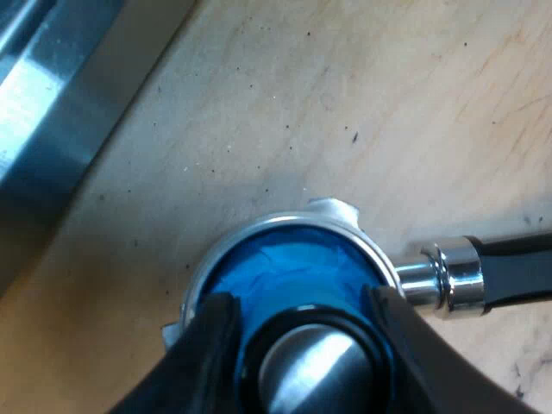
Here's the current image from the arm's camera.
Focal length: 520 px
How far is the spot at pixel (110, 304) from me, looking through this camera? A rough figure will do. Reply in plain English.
Approximately 15 cm.

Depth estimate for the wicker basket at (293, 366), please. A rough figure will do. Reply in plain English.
I'd need a view that shows the wicker basket, and this one doesn't.

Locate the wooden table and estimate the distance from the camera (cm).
(345, 103), 17 cm

